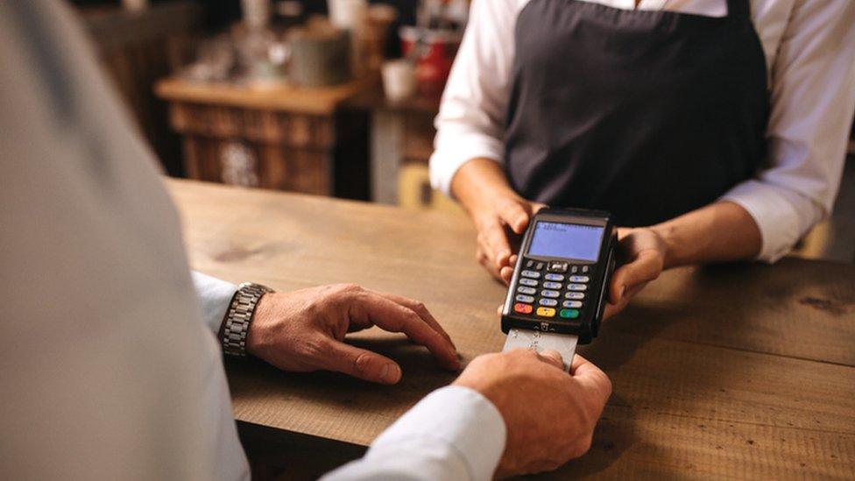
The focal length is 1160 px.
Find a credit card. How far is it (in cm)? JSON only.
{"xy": [543, 343], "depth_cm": 97.2}
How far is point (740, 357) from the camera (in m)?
1.023
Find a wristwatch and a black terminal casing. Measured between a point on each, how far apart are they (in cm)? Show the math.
Wristwatch: pixel (241, 317), depth ≈ 99.7 cm
Black terminal casing: pixel (593, 272), depth ≈ 100.9 cm
Offset across the image ≈ 30.5 cm
Depth offset = 100.9 − 99.7 = 1.2 cm
Total distance = √(offset across the image² + depth offset²) = √(30.5² + 1.2²) = 30.5 cm
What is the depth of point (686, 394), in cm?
96.3
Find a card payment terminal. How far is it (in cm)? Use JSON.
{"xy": [560, 280], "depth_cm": 100.9}
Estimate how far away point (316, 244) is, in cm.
123.8
